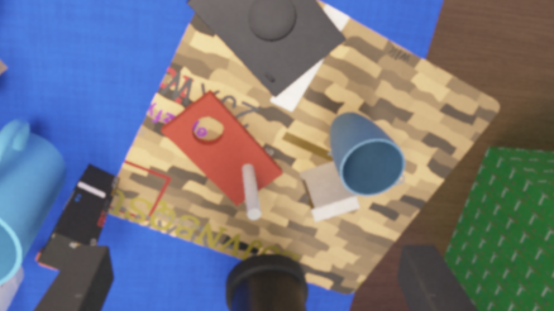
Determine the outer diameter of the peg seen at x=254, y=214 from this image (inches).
0.4
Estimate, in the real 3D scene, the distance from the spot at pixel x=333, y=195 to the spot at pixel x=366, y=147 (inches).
2.3
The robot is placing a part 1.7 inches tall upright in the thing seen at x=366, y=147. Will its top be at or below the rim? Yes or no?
Yes
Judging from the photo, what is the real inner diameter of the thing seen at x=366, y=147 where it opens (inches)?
1.9
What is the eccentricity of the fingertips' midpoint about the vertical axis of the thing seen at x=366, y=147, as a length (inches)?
5.4
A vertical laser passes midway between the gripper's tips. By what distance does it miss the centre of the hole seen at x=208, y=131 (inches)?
3.2
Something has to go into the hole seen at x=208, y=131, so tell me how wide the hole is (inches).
1.1
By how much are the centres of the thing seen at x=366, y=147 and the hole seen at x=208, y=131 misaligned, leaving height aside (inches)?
5.1
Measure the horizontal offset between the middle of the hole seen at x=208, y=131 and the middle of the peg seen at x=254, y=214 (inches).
2.1
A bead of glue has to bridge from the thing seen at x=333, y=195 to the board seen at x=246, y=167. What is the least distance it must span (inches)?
0.7
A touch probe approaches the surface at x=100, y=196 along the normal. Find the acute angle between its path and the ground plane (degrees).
0
